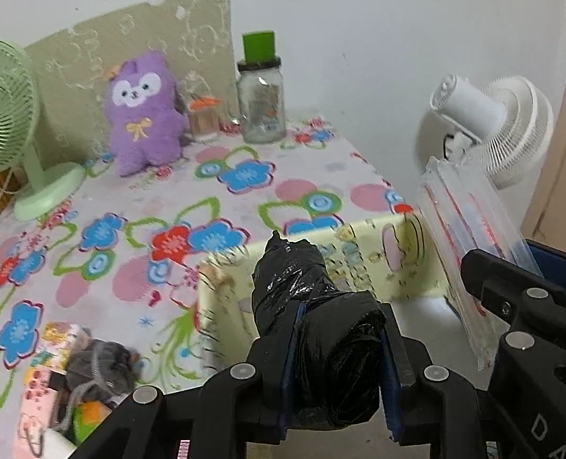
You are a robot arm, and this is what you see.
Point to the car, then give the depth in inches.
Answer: I don't see any car in this image.
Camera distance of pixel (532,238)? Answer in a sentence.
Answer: Looking through the camera, pixel (532,238) is about 40.8 in away.
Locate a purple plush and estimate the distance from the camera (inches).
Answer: (145,112), 19.0 in
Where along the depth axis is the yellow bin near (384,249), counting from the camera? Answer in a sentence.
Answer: The camera's distance to the yellow bin near (384,249) comes out to 8.3 in.
